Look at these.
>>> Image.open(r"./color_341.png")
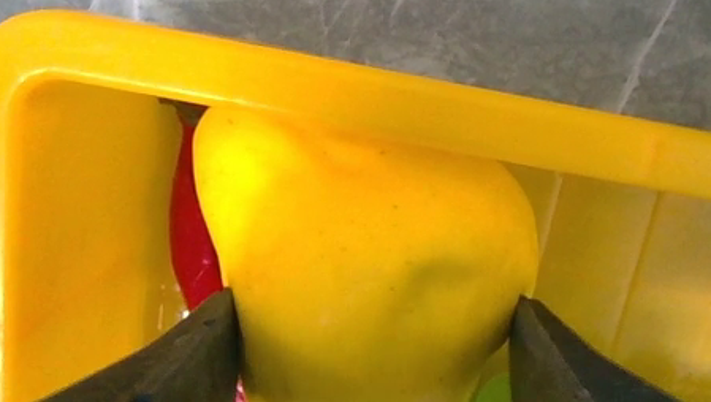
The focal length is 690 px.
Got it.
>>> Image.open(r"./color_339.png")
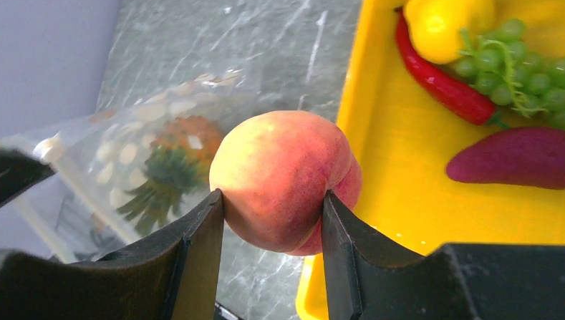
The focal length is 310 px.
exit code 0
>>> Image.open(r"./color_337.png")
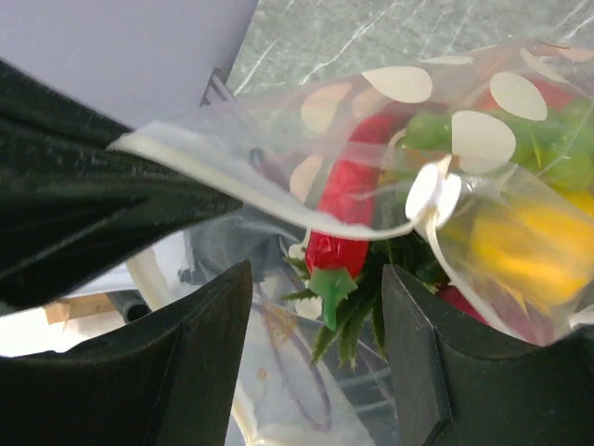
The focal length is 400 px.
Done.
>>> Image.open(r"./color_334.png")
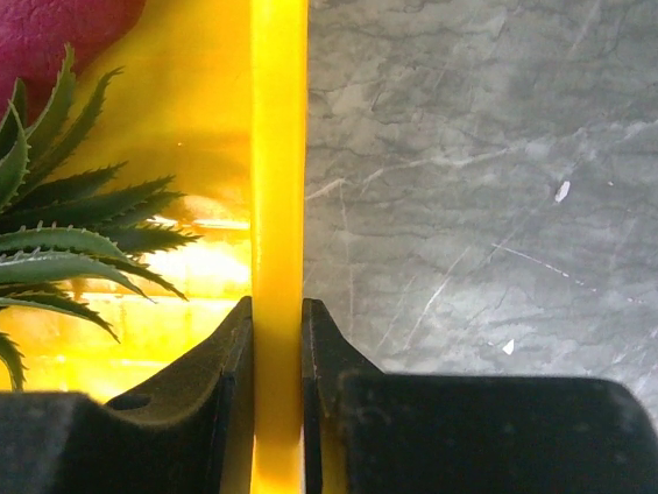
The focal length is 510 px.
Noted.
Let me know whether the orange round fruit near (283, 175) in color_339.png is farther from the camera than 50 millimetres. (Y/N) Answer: Y
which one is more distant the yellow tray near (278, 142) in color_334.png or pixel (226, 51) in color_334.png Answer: Of the two, the yellow tray near (278, 142) in color_334.png and pixel (226, 51) in color_334.png, the farther is pixel (226, 51) in color_334.png.
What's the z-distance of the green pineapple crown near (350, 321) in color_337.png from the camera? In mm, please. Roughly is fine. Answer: The camera sees the green pineapple crown near (350, 321) in color_337.png at a depth of 189 millimetres.
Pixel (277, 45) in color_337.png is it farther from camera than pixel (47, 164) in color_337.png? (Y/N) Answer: Y
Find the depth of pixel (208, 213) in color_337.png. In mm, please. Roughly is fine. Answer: The distance between the camera and pixel (208, 213) in color_337.png comes out to 150 millimetres.
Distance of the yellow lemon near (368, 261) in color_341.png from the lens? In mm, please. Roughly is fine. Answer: The camera sees the yellow lemon near (368, 261) in color_341.png at a depth of 123 millimetres.
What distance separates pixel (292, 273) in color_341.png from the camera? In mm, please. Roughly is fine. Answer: The z-distance from the camera to pixel (292, 273) in color_341.png is 126 millimetres.
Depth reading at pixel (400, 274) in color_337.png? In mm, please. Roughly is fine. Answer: Relative to the camera, pixel (400, 274) in color_337.png sits at a depth of 124 millimetres.
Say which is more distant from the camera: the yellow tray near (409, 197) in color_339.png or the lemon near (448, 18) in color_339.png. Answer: Comparing how far the yellow tray near (409, 197) in color_339.png and the lemon near (448, 18) in color_339.png are from the camera, the farther is the yellow tray.
